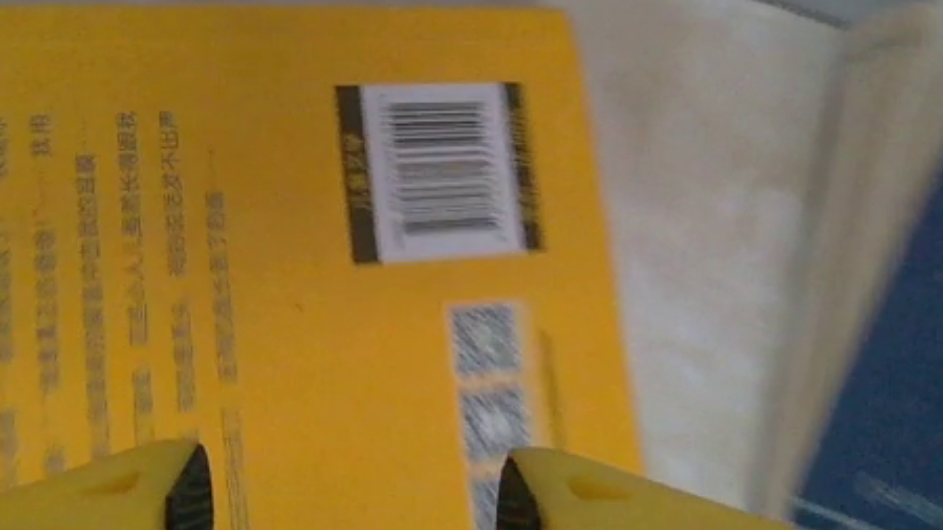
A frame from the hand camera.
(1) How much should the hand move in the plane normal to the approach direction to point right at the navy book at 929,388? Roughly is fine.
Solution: 129 mm right / 54 mm down
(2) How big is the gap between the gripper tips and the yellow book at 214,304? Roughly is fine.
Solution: 64 mm
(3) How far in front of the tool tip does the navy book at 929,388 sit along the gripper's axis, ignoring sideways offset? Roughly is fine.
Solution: 81 mm
